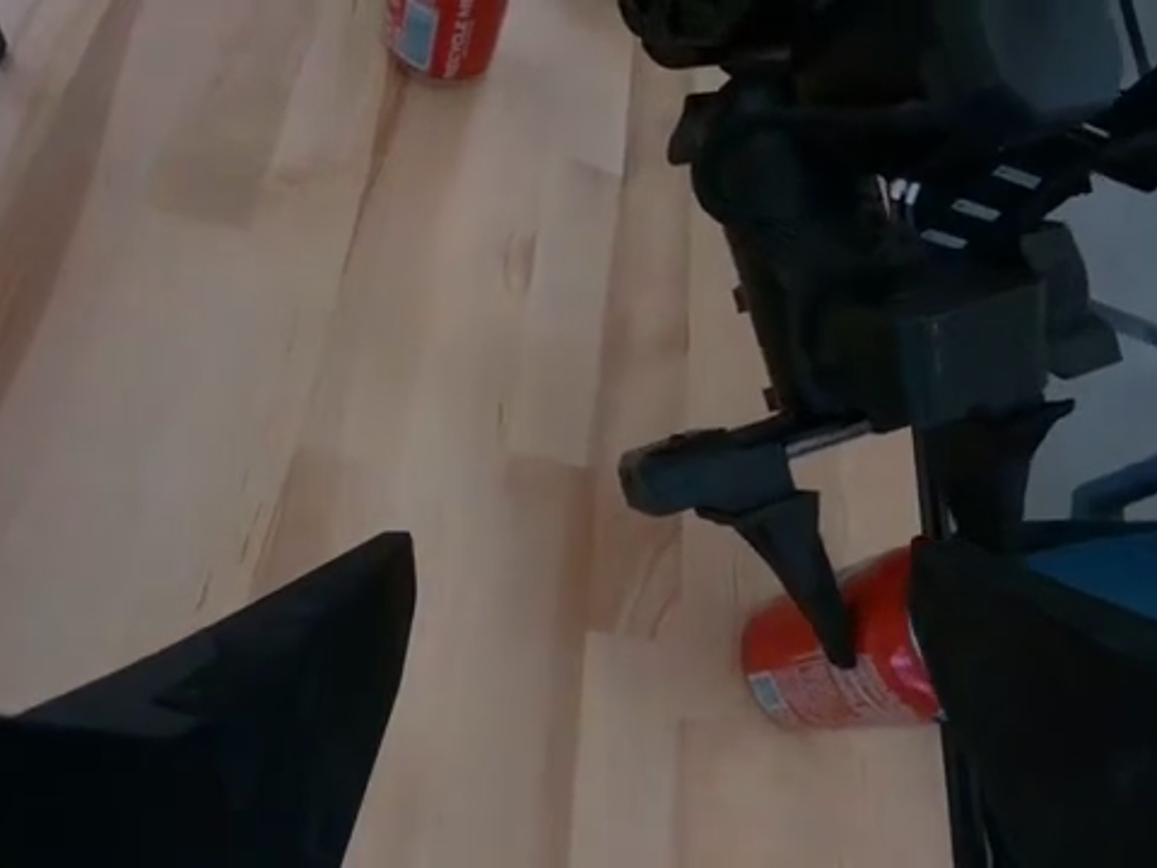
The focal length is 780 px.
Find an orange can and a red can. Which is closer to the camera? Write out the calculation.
Orange can: at (813, 695), depth ≈ 31.6 cm
Red can: at (449, 44), depth ≈ 41.2 cm
Compare the depths: 31.6 < 41.2
Closer to the camera: orange can
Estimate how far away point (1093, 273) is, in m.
2.06
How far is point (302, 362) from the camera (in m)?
0.35
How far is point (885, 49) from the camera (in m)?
0.21
